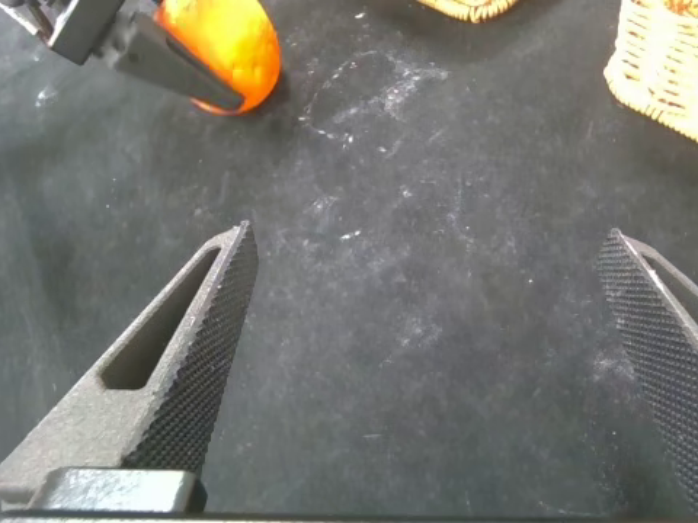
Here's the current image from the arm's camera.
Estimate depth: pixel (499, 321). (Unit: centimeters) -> 19.7 centimeters
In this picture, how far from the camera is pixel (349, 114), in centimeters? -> 29.0 centimeters
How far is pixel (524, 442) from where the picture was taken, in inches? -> 6.8 inches
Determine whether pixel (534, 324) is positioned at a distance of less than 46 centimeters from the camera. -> yes
